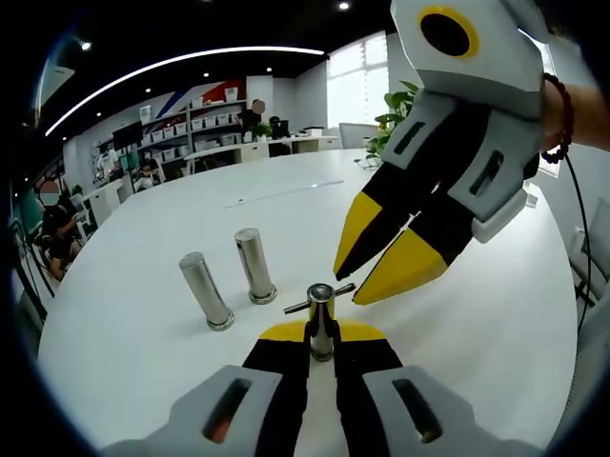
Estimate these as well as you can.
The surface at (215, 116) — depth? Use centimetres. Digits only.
391.6

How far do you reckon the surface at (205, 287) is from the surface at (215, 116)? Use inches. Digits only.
209.9

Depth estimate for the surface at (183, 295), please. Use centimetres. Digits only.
16.7

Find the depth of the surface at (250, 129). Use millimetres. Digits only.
3119

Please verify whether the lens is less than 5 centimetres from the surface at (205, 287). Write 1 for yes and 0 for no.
0

